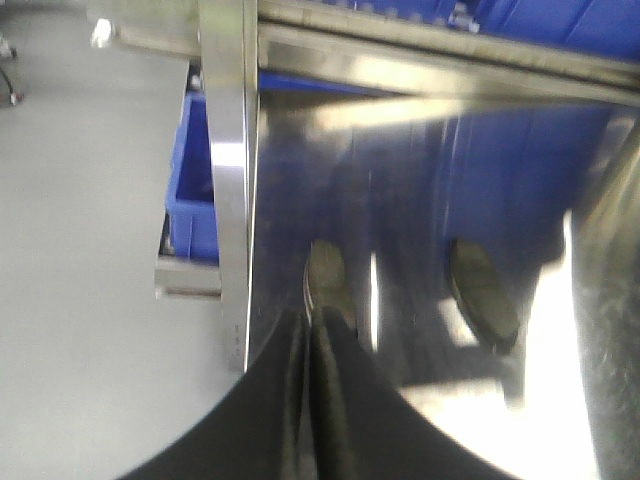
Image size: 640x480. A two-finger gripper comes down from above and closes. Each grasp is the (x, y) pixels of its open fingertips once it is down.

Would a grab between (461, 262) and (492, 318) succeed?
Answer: No

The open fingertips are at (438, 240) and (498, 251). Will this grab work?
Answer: No

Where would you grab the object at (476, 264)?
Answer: [[443, 290], [508, 287]]

